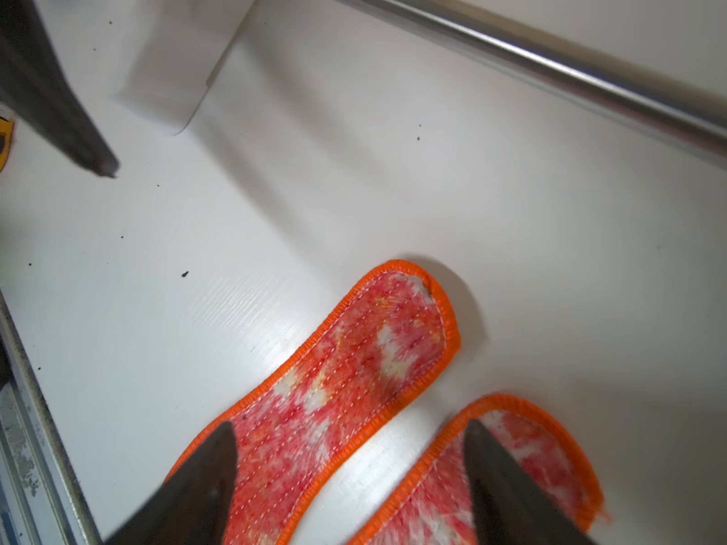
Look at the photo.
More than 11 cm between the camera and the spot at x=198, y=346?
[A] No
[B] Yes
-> B
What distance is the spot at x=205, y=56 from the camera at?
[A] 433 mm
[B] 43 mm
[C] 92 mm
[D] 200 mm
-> D
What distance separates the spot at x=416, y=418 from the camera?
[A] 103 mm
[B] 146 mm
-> B
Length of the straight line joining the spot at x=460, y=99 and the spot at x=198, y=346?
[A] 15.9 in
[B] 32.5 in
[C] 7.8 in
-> C
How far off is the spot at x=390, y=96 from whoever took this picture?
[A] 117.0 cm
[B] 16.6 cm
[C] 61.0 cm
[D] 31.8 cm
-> B
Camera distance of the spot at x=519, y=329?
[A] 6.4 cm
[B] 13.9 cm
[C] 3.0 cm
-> B
